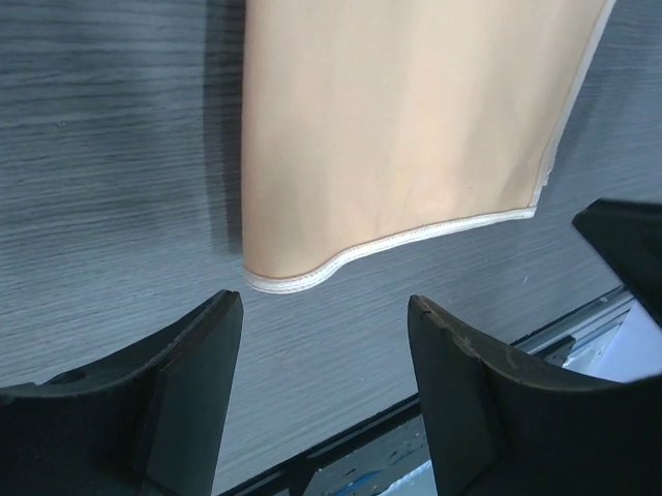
### What depth would a depth sensor at the camera report for the point at (567, 181)? In cm, please. Roughly is fine. Write numbers in words.
Thirty-four centimetres.

### How far into the scene is the point at (157, 48), counting from the camera? In cm, please. Roughly is fine. Write numbers in words.
Thirteen centimetres.

### What's nearer the camera in this picture, the point at (282, 51) or the point at (510, 97)?
The point at (282, 51).

